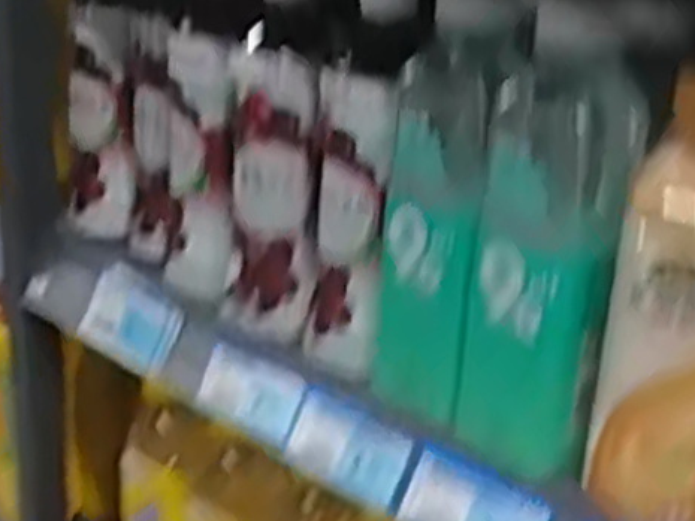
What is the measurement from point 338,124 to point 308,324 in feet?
0.401

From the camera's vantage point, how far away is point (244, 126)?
26.37 inches

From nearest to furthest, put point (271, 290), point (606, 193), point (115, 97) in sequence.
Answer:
1. point (606, 193)
2. point (271, 290)
3. point (115, 97)

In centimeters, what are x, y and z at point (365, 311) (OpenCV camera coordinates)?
(1.0, 2.7, 62.8)

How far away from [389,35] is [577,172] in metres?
0.148

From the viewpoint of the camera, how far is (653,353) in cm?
49.7

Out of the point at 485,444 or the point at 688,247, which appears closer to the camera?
the point at 688,247

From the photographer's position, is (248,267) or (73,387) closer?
(248,267)

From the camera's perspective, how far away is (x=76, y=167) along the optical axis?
86.5cm

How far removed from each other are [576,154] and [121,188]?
1.405 feet

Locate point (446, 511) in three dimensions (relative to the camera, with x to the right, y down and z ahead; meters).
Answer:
(0.048, 0.123, 0.572)

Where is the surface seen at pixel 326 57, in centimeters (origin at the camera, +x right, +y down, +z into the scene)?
(-1.1, -10.9, 62.8)

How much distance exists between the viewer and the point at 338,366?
0.643 meters

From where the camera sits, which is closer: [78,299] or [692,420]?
[692,420]

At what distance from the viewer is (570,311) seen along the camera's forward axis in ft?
1.759

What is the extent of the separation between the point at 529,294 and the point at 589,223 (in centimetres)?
4.4

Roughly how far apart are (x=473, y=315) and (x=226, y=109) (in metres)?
0.215

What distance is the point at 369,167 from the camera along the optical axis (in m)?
0.609

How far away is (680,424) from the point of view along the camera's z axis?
0.502m

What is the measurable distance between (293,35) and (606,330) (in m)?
0.255

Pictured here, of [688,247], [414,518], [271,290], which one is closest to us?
[688,247]

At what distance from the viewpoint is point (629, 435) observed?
1.680 ft

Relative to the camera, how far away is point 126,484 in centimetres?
85.7
